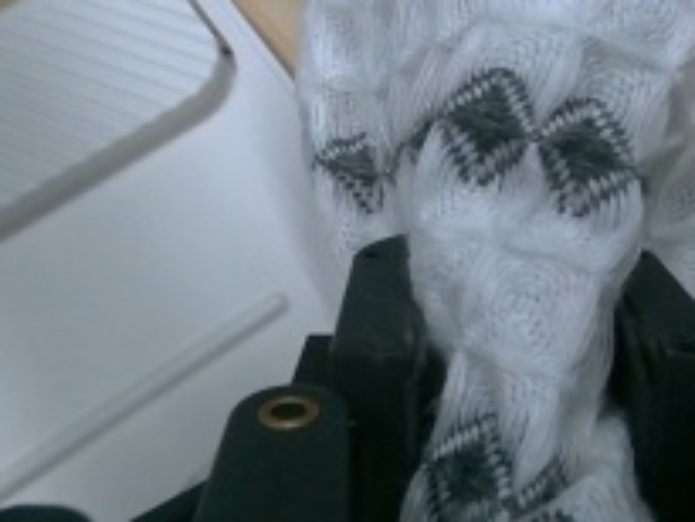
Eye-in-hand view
Operator: So how far away from us is the spot at pixel (245,127) in this picture?
Robot: Approximately 15.3 centimeters.
Operator: So how far away from us is the spot at pixel (144,22) in this picture?
Robot: Approximately 16.8 centimeters.
Operator: So how far away from us is the spot at pixel (225,296) in this picture?
Robot: Approximately 13.9 centimeters.
Operator: So how far away from us is the spot at pixel (411,411) in this picture?
Robot: Approximately 7.3 centimeters.
Operator: So how far away from us is the spot at pixel (28,360) in this picture?
Robot: Approximately 14.0 centimeters.
Operator: So how far away from us is the spot at pixel (510,79) in this picture?
Robot: Approximately 7.4 centimeters.
Operator: Determine the distance from the spot at pixel (144,22) to the spot at pixel (28,360).
Robot: Approximately 7.7 centimeters.
Operator: Give the depth of the spot at pixel (598,367) relative to the camera.
Robot: Approximately 7.4 centimeters.
